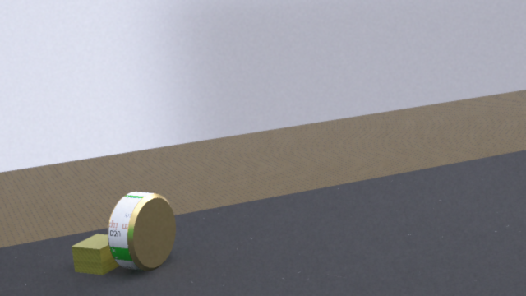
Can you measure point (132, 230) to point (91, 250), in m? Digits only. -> 0.07
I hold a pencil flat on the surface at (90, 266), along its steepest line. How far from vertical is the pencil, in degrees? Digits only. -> 0
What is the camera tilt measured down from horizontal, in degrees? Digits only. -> 12
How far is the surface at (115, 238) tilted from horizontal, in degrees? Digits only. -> 84
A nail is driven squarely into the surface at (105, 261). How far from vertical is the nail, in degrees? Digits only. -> 89
